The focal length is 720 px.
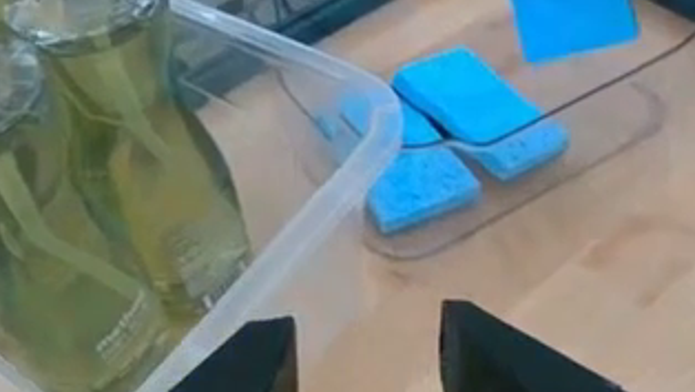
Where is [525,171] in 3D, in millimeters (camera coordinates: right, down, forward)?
(109, -15, 454)

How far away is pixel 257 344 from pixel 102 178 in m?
0.222

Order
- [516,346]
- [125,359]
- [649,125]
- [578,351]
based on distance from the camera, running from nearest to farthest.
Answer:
[516,346]
[125,359]
[578,351]
[649,125]

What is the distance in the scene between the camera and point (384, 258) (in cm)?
42.3

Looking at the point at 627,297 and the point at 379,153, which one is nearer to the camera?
the point at 379,153

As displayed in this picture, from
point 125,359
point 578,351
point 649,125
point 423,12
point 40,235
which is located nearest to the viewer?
point 40,235

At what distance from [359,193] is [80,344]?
139 millimetres

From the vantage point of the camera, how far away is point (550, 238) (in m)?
0.429

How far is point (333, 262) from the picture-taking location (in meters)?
0.382

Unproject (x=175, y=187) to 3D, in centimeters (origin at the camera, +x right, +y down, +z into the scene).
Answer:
(-7.9, -0.4, 32.3)

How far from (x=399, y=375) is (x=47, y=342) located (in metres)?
0.177

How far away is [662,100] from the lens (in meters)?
0.498

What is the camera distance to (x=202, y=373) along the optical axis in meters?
0.080

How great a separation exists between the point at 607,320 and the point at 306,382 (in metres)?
0.164

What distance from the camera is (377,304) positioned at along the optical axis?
0.403 m

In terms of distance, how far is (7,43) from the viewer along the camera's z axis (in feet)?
0.783

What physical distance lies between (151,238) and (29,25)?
0.114 metres

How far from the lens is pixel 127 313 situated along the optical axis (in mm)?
313

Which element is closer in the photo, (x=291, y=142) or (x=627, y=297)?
(x=291, y=142)

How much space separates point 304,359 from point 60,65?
19.8cm

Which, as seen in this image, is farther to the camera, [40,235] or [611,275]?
[611,275]

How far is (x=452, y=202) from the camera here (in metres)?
0.430

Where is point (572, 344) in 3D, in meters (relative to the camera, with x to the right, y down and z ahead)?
(0.116, 0.078, 0.384)
